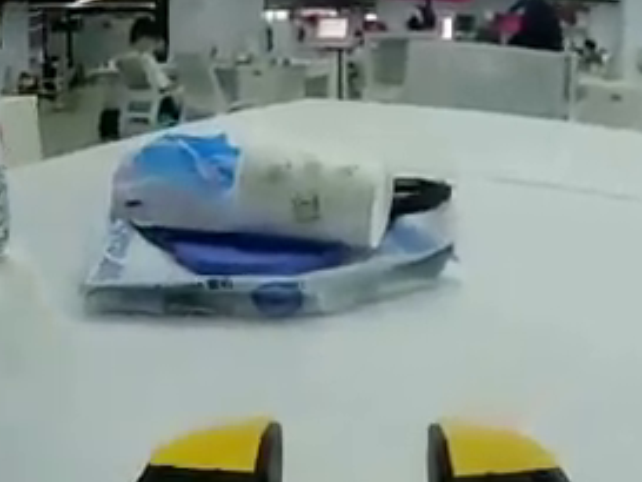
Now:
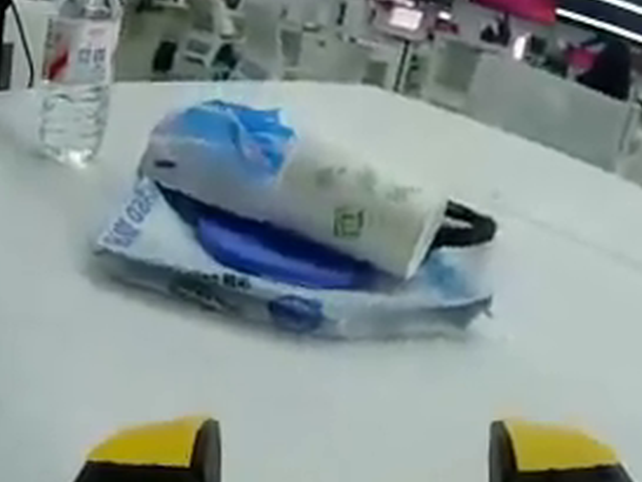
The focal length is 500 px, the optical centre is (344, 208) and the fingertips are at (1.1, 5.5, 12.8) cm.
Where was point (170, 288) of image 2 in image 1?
[162, 306]
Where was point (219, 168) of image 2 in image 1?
[183, 195]
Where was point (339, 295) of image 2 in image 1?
[315, 274]
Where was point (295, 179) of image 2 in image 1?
[249, 184]
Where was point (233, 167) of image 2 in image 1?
[195, 191]
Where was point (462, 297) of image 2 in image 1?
[426, 250]
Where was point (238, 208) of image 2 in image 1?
[207, 225]
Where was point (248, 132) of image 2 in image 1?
[201, 157]
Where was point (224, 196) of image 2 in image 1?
[192, 218]
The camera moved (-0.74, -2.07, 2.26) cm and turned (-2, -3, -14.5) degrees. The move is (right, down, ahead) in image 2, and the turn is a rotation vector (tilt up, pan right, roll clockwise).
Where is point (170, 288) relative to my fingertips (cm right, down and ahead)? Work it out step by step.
Same point in image 1: (162, 306)
Lens distortion: small
Corrected for the turn = (162, 306) rotated by (2, 3, 14.5) degrees = (176, 242)
Disparity in y = 242 − 288 = -46 px
Pixels from centre = 242 − 208 = 34 px
Depth = (focal length × move down − pixels from centre × move ahead) / disparity = (500 × (-2.07) − 34 × 2.26) / (-46) = (-1035 − 76.84) / (-46) = -1111.84 / (-46) = 24.2 cm
Right of the camera ≈ -9.0 cm
Down from the camera ≈ 4.1 cm
From the fingertips = (right, down, depth) − fingertips = (-9.0, 4.1, 24.2) − (1.1, 5.5, 12.8) = (-10.1, -1.4, 11.4) cm
Between the fingers? no
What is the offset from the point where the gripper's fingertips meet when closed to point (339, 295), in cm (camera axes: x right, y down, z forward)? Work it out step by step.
Same point in image 1: (315, 274)
Lens distortion: small
Corrected for the turn = (315, 274) rotated by (2, 3, 14.5) degrees = (328, 250)
Disparity in y = 250 − 295 = -45 px
Pixels from centre = 250 − 208 = 42 px
Depth = (focal length × move down − pixels from centre × move ahead) / disparity = (500 × (-2.07) − 42 × 2.26) / (-45) = (-1035 − 94.92) / (-45) = -1129.92 / (-45) = 25.1 cm
Right of the camera = (x − centre x) × depth / focal length = (339 − 344) × 25.1 / 500 = -0.3 cm
Down from the camera = (y − centre y) × depth / focal length = (295 − 208) × 25.1 / 500 = 4.4 cm
From the fingertips = (right, down, depth) − fingertips = (-0.3, 4.4, 25.1) − (1.1, 5.5, 12.8) = (-1.4, -1.1, 12.3) cm
Between the fingers? no
